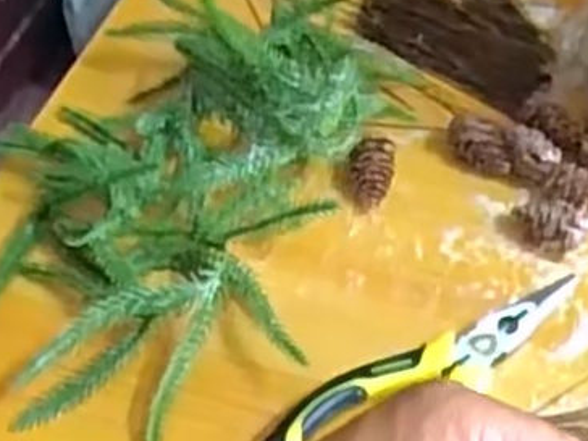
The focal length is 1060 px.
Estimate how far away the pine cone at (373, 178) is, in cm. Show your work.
Edge pixels: (371, 135), (368, 210)
Real size ~ 3.6 cm
Apparent size = sqrt((371 - 368)**2 + (210 - 135)**2) = 75 px
Distance from the camera = focal length * real size / apparent size = 1060 * 3.6 / 75 = 50.9 cm
